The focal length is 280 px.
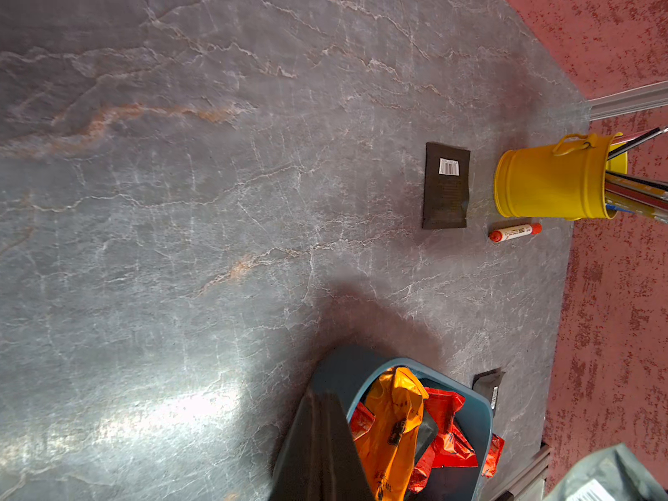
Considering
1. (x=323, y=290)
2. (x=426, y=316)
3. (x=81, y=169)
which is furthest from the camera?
(x=426, y=316)

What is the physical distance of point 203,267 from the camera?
7.44 inches

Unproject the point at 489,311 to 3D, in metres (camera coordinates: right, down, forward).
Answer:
(0.237, 0.088, 0.444)

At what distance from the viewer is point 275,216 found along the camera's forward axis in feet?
0.71

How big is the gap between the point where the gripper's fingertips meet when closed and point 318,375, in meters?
0.15

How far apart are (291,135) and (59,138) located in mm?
139

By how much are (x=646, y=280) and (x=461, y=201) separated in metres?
0.53

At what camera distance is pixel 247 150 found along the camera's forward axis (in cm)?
19.9

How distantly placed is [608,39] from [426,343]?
0.55 meters

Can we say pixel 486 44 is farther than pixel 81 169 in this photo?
Yes

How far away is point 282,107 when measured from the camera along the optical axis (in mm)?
212

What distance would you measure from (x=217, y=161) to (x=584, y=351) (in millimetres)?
827

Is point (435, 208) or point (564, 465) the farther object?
point (564, 465)

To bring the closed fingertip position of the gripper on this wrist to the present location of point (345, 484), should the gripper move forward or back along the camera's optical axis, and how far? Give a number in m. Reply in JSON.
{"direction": "back", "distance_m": 0.035}

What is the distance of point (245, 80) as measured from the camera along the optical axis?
194 mm

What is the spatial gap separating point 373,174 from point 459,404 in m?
0.26

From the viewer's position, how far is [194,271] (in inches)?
7.30

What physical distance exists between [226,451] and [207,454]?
0.047 ft

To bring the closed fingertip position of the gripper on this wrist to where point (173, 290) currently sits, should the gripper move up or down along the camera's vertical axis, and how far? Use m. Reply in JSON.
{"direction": "up", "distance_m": 0.025}

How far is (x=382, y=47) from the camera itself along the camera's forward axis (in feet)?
0.87

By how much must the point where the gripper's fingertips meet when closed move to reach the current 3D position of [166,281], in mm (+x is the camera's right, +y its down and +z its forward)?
(-104, -31, 81)

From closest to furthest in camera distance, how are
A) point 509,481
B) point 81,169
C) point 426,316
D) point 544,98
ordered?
point 81,169 < point 426,316 < point 544,98 < point 509,481

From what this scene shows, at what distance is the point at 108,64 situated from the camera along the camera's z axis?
0.15 metres

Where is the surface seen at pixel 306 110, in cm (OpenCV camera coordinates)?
(-2.3, -10.5, 22.4)

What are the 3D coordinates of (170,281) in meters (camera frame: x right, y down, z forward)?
(-0.106, 0.019, 0.178)

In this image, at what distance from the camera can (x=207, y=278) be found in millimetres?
191

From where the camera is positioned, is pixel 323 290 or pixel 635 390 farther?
pixel 635 390
